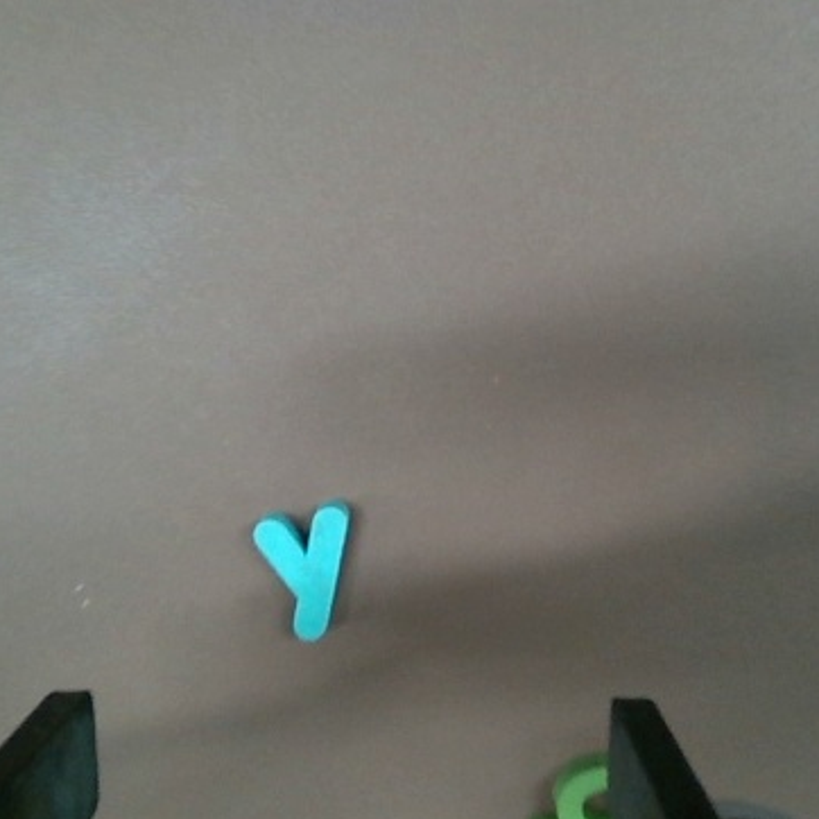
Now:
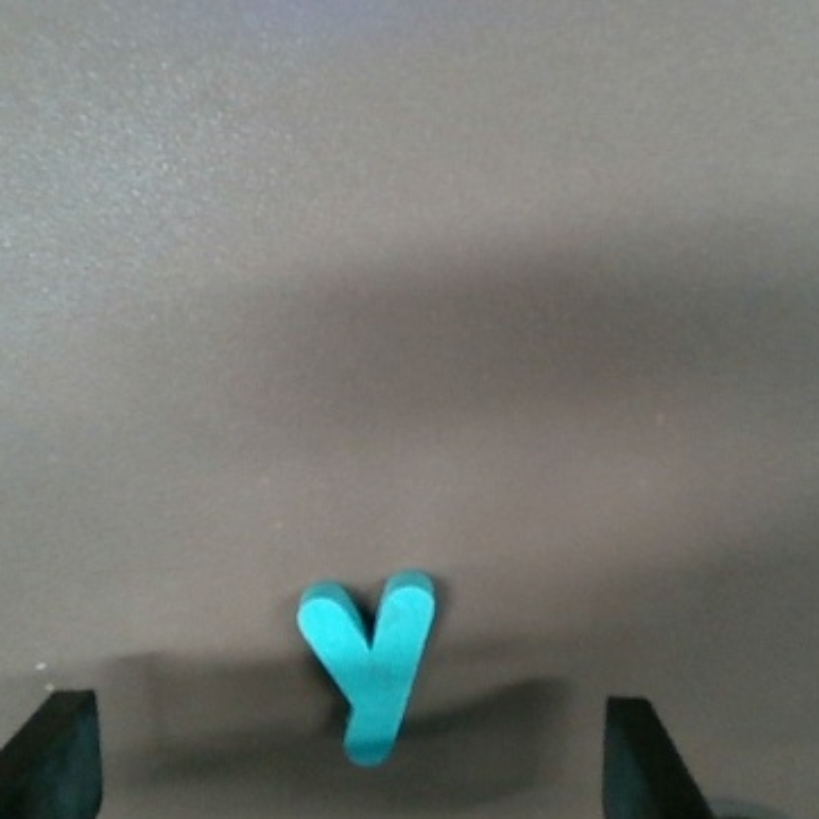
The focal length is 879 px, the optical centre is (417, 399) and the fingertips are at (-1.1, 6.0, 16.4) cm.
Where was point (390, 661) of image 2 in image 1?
[320, 564]
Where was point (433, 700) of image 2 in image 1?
[356, 593]
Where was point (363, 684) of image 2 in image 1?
[303, 582]
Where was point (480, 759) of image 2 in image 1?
[393, 634]
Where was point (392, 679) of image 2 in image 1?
[322, 577]
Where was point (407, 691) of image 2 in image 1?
[333, 585]
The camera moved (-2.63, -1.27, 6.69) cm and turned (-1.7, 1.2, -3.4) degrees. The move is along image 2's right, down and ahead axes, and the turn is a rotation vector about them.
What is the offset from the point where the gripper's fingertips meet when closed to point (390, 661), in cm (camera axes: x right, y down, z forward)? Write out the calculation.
Match in image 1: (320, 564)
Lens distortion: small
Corrected for the turn = (320, 564) rotated by (1.7, -1.2, 3.4) degrees = (293, 531)
Disparity in y = 531 − 661 = -130 px
Pixels from centre = 531 − 399 = 132 px
Depth = (focal length × move down − pixels from centre × move ahead) / disparity = (879 × (-1.27) − 132 × 6.69) / (-130) = (-1116.33 − 883.08) / (-130) = -1999.41 / (-130) = 15.4 cm
Right of the camera = (x − centre x) × depth / focal length = (390 − 417) × 15.4 / 879 = -0.5 cm
Down from the camera = (y − centre y) × depth / focal length = (661 − 399) × 15.4 / 879 = 4.6 cm
Offset = (right, down, depth) − fingertips = (-0.5, 4.6, 15.4) − (-1.1, 6.0, 16.4) = (0.6, -1.4, -1.0) cm
Between the fingers? maybe
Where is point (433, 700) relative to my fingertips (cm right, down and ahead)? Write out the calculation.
Match in image 1: (356, 593)
Lens distortion: small
Corrected for the turn = (356, 593) rotated by (1.7, -1.2, 3.4) degrees = (327, 562)
Disparity in y = 562 − 700 = -138 px
Pixels from centre = 562 − 399 = 163 px
Depth = (focal length × move down − pixels from centre × move ahead) / disparity = (879 × (-1.27) − 163 × 6.69) / (-138) = (-1116.33 − 1090.47) / (-138) = -2206.8 / (-138) = 16.0 cm
Right of the camera = (x − centre x) × depth / focal length = (433 − 417) × 16.0 / 879 = 0.3 cm
Down from the camera = (y − centre y) × depth / focal length = (700 − 399) × 16.0 / 879 = 5.5 cm
Offset = (right, down, depth) − fingertips = (0.3, 5.5, 16.0) − (-1.1, 6.0, 16.4) = (1.4, -0.5, -0.4) cm
Between the fingers? yes
